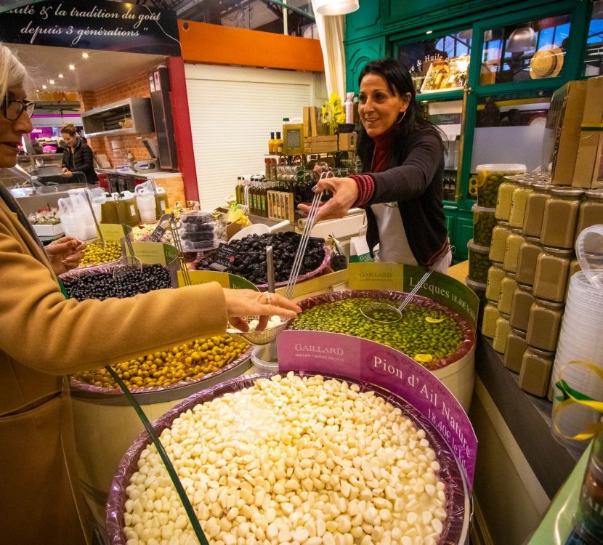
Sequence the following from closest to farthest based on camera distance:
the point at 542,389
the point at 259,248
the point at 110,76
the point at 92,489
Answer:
the point at 542,389 < the point at 92,489 < the point at 259,248 < the point at 110,76

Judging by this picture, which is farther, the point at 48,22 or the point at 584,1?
the point at 48,22

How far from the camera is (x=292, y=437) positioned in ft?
3.11

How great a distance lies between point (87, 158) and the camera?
688 cm

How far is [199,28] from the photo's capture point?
6168mm

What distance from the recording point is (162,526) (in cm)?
78

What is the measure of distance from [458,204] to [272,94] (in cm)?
447

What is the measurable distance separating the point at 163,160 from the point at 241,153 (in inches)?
55.6

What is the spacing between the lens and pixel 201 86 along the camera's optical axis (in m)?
6.54

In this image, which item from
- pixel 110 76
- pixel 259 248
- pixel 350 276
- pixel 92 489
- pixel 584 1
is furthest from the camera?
pixel 110 76

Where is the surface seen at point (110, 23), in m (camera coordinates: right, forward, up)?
(-2.57, 5.32, 3.35)

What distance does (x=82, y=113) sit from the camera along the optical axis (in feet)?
32.0

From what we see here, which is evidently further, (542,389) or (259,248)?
(259,248)

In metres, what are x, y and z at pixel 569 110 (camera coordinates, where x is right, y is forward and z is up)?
(0.56, 0.83, 0.34)

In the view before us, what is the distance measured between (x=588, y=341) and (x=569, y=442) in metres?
0.20

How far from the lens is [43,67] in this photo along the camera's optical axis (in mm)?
6430

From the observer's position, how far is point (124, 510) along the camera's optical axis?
840 mm

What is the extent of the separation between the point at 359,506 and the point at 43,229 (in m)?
2.99

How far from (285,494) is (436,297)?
0.96 m

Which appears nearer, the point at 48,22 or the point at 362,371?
the point at 362,371

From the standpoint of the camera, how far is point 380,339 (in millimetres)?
1309

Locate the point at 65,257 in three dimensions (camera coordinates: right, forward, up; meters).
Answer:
(-0.95, 1.59, 0.06)

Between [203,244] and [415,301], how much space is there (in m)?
1.26
